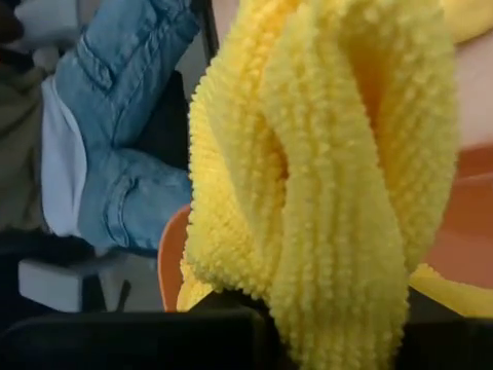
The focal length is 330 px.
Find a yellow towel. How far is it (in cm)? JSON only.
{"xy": [324, 127], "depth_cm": 5.8}
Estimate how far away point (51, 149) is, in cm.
70.7
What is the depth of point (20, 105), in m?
0.686
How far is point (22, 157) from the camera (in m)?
0.689
